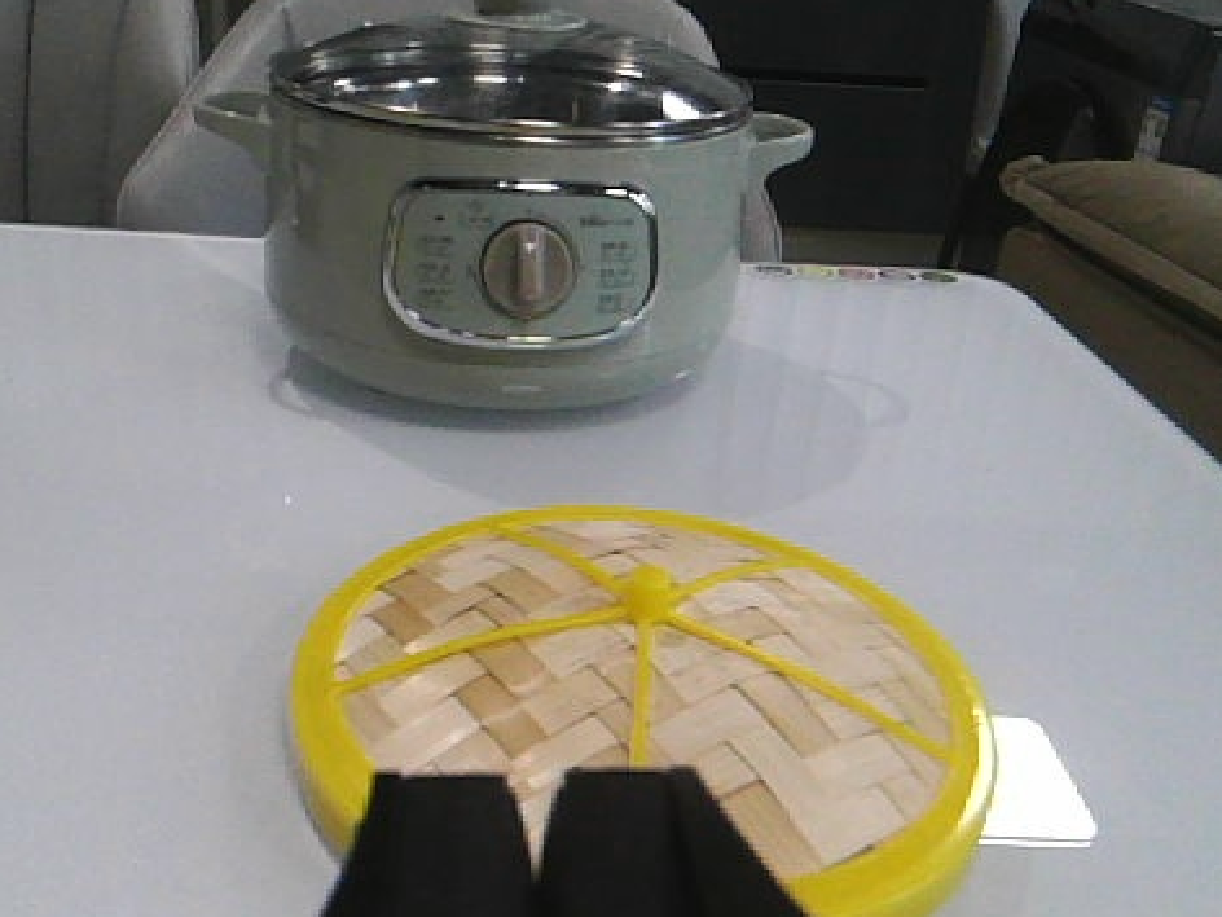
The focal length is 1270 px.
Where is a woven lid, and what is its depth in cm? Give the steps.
Location: (539, 643)
Endpoints: (303, 638), (991, 776)
Size in the image = sqrt((991 - 303)^2 + (776 - 638)^2) = 702 px
True size: about 21.3 cm
Distance = focal length * true size / size in the image = 1270 * 21.3 / 702 = 38.5 cm
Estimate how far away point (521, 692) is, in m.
0.37
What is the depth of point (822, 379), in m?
0.69
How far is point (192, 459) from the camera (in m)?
0.56
